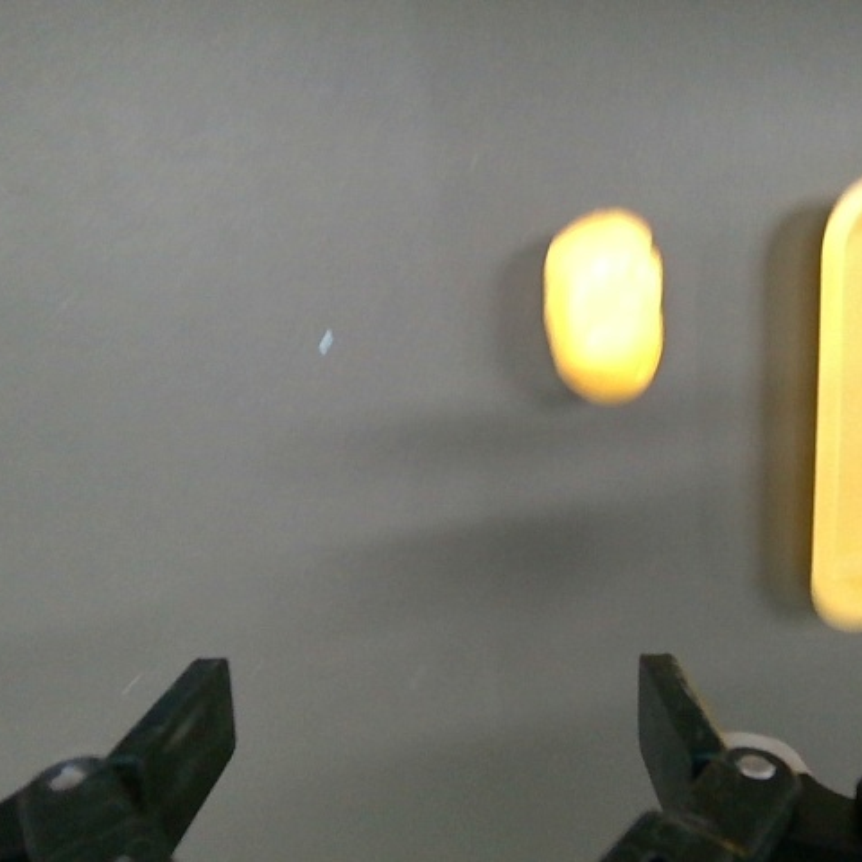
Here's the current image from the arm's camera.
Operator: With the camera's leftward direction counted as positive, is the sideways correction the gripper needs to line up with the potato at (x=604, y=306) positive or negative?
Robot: Negative.
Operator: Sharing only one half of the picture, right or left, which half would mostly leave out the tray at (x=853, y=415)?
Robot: Left.
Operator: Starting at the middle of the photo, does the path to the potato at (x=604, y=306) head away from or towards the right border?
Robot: Towards.
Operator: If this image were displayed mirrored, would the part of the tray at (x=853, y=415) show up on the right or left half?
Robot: Left.
